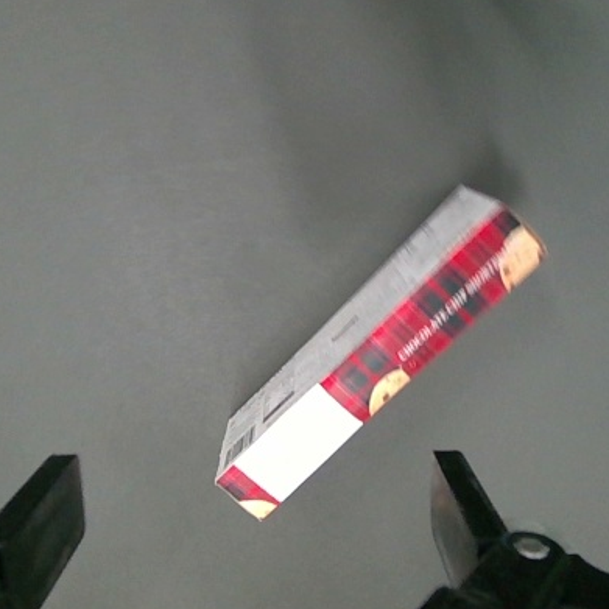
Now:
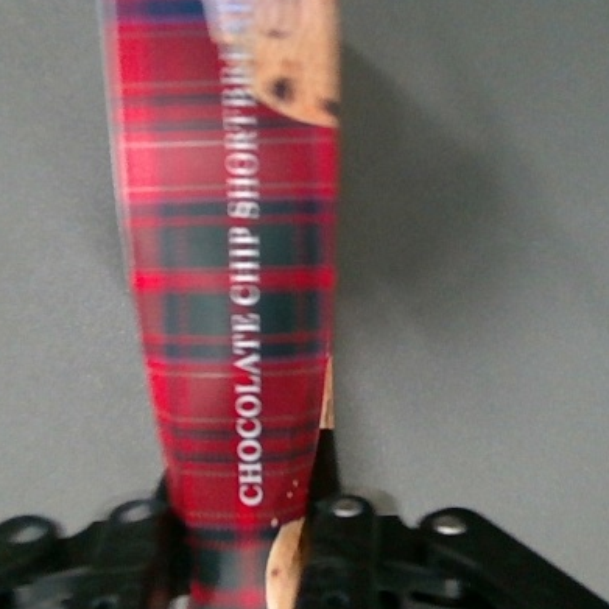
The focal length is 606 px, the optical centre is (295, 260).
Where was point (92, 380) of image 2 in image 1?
[271, 300]
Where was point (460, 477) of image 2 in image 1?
[416, 397]
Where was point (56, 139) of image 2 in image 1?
[301, 190]
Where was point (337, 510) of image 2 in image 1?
on the gripper
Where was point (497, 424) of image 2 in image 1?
[442, 377]
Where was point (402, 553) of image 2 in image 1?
on the gripper
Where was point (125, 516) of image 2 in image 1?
on the gripper
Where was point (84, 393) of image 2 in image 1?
[265, 305]
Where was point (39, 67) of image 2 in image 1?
[307, 159]
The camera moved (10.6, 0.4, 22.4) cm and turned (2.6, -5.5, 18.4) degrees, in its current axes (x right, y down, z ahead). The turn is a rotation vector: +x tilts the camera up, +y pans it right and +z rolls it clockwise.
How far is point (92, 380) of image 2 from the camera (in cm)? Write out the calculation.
Same point in image 1: (271, 300)
Lens distortion: small
Corrected for the turn = (271, 300) rotated by (-2.6, 5.5, -18.4) degrees = (347, 324)
Shift in x = 347 - 92 = 255 px
Pixels from centre = 347 - 295 = 52 px
Depth = (focal length · move right - pixels from centre · move ahead) / shift = (606 · 10.6 - 52 · 22.4) / 255 = (6423.6 - 1164.8) / 255 = 5258.8 / 255 = 20.6 cm
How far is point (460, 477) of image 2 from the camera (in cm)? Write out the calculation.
Same point in image 1: (416, 397)
Lens distortion: small
Corrected for the turn = (416, 397) rotated by (-2.6, 5.5, -18.4) degrees = (522, 373)
Shift in y = 373 - 477 = -104 px
Pixels from centre = 373 - 260 = 113 px
Depth = (focal length · move down - pixels from centre · move ahead) / shift = (606 · 0.4 - 113 · 22.4) / (-104) = (242.4 - 2531.2) / (-104) = -2288.8 / (-104) = 22.0 cm
